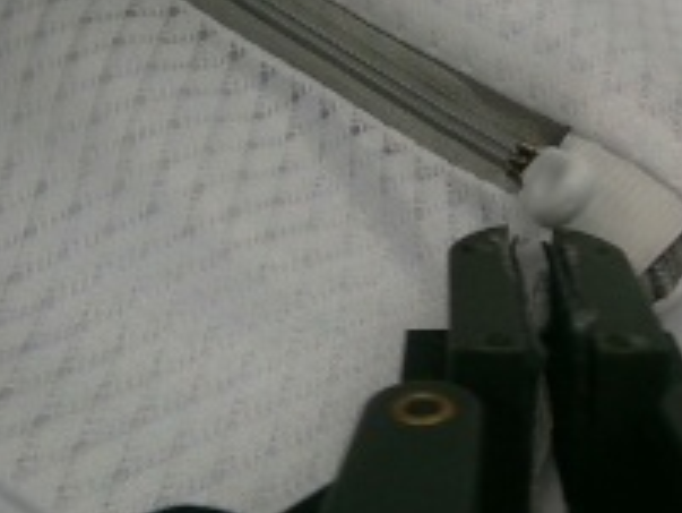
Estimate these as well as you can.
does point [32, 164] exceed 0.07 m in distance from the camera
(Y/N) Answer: Y
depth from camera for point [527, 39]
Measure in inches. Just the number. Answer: 4.9
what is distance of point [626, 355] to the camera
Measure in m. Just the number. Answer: 0.068
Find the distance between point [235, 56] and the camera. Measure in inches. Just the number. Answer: 5.4
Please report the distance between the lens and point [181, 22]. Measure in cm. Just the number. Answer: 14.2
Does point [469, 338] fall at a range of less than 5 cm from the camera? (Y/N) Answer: N
